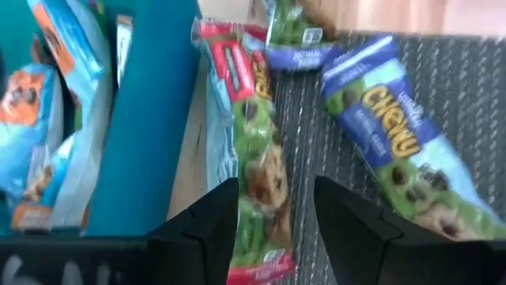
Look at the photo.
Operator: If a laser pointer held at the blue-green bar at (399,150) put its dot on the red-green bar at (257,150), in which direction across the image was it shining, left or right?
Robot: left
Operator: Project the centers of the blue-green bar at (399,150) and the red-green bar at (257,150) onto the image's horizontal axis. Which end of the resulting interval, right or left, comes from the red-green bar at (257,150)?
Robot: left
